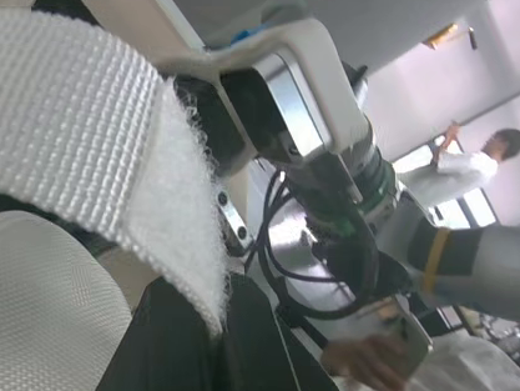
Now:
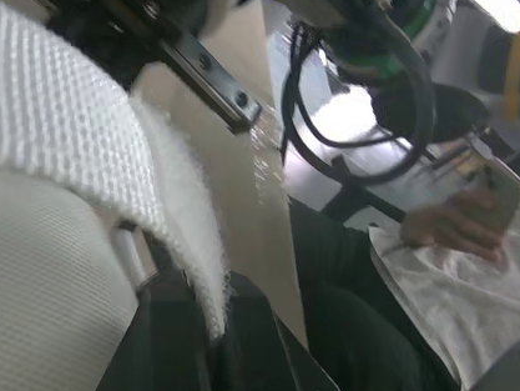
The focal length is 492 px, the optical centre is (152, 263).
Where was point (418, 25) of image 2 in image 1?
[371, 204]
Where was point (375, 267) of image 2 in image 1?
hidden
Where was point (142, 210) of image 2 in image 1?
[204, 313]
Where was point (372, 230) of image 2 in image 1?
hidden
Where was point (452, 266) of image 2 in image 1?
out of view
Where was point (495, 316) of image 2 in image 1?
out of view
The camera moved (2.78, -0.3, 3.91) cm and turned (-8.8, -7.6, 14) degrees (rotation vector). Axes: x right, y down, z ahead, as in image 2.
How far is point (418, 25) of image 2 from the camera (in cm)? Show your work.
Match in image 1: (371, 204)
Lens distortion: small
With the camera's turn undone = (371, 204) rotated by (8.8, 7.6, -14) degrees = (432, 52)
Shift in y = 52 - 25 = 27 px
Pixels from centre = 52 - 263 = -211 px
Depth = (focal length * move down - pixels from centre * move ahead) / shift = (492 * (-0.3) - (-211) * 3.91) / 27 = (-147.6 - (-825.01)) / 27 = 677.41 / 27 = 25.1 cm
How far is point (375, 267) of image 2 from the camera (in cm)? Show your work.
Match in image 1: hidden, so can't triangulate
Depth by eye ~ 82.1 cm
